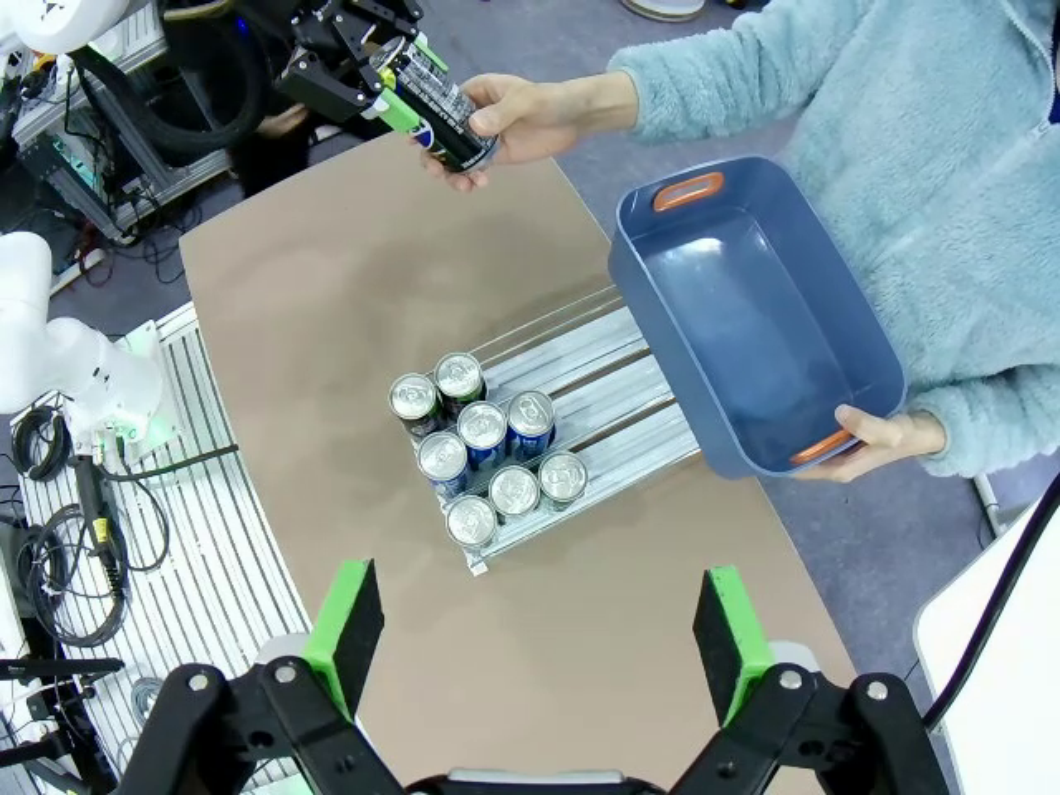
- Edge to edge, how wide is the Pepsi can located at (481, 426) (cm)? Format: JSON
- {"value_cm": 4.8}
